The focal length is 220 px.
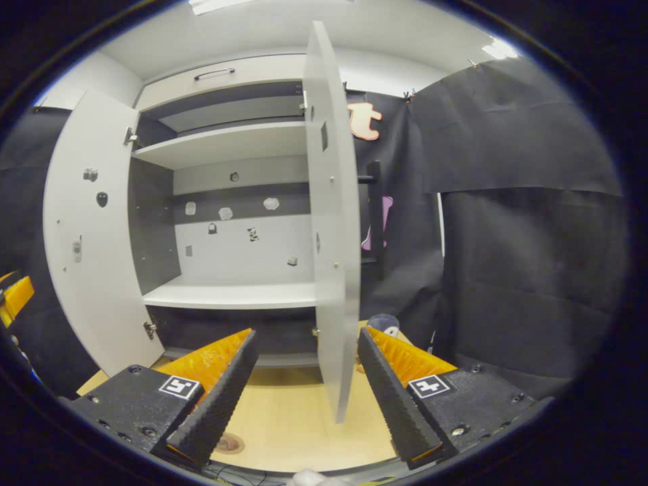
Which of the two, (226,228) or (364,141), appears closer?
(226,228)

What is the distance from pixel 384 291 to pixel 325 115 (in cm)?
106.8

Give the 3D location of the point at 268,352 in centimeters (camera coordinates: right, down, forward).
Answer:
(-16.1, 38.0, 56.8)

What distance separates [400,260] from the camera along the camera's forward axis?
1102 mm

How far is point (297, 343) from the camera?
629mm

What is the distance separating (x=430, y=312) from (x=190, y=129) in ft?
5.304

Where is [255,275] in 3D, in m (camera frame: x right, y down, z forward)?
(-0.243, 0.133, 0.737)

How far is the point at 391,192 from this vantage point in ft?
3.420

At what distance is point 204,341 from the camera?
56.1 centimetres

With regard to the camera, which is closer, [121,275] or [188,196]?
[121,275]

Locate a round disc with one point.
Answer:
(229, 443)

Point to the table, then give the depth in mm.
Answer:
(290, 411), 396 mm

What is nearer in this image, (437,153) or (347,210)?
(347,210)

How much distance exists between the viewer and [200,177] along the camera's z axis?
66.7 cm

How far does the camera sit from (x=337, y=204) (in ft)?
0.706

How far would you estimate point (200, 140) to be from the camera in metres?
0.438

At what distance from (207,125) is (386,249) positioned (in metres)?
1.042

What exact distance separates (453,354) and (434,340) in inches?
9.12

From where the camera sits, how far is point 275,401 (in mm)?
433
